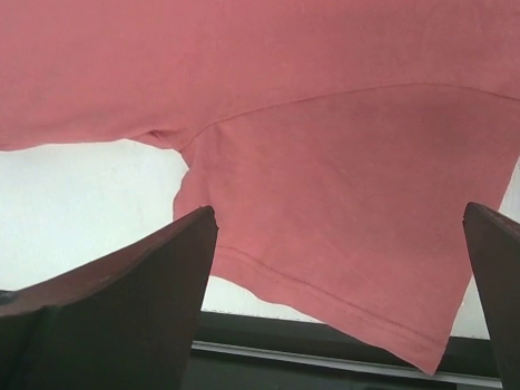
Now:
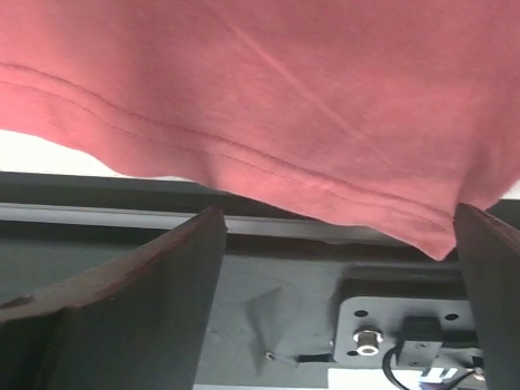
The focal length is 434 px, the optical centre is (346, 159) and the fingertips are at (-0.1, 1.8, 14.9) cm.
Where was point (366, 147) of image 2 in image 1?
[375, 289]
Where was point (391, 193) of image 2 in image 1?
[393, 320]
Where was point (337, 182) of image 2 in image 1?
[363, 310]
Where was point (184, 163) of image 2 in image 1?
[290, 296]
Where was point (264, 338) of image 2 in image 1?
out of view
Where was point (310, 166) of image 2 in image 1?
[348, 300]
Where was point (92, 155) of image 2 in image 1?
[251, 291]
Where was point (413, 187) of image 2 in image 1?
[404, 316]
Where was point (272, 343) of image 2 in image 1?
out of view
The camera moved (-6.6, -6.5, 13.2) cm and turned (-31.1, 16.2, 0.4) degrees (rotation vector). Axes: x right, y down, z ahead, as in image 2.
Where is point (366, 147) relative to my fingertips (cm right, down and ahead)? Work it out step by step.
Same point in image 1: (375, 289)
Lens distortion: small
With the camera's turn undone = (375, 289) rotated by (31.1, -16.2, -0.4) degrees = (248, 46)
Disparity in x = 248 - 366 = -118 px
Pixels from centre = 248 - 346 = -98 px
Depth = (focal length * move right - pixels from centre * move ahead) / disparity = (434 * (-6.6) - (-98) * 13.2) / (-118) = (-2864.4 - (-1293.6)) / (-118) = -1570.8 / (-118) = 13.3 cm
Right of the camera = (x - centre x) * depth / focal length = (366 - 346) * 13.3 / 434 = 0.6 cm
Down from the camera = (y - centre y) * depth / focal length = (147 - 159) * 13.3 / 434 = -0.4 cm
Offset = (right, down, depth) - fingertips = (0.6, -0.4, 13.3) - (-0.1, 1.8, 14.9) = (0.7, -2.2, -1.6) cm
If I closed now, would that point be between the fingertips? no
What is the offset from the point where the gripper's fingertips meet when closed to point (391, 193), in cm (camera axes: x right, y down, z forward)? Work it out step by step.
Same point in image 1: (393, 320)
Lens distortion: small
With the camera's turn undone = (393, 320) rotated by (31.1, -16.2, -0.4) degrees = (267, 76)
Disparity in x = 267 - 391 = -124 px
Pixels from centre = 267 - 346 = -79 px
Depth = (focal length * move right - pixels from centre * move ahead) / disparity = (434 * (-6.6) - (-79) * 13.2) / (-124) = (-2864.4 - (-1042.8)) / (-124) = -1821.6 / (-124) = 14.7 cm
Right of the camera = (x - centre x) * depth / focal length = (391 - 346) * 14.7 / 434 = 1.5 cm
Down from the camera = (y - centre y) * depth / focal length = (193 - 159) * 14.7 / 434 = 1.2 cm
Offset = (right, down, depth) - fingertips = (1.5, 1.2, 14.7) - (-0.1, 1.8, 14.9) = (1.6, -0.6, -0.2) cm
If I closed now, would that point be between the fingertips? yes
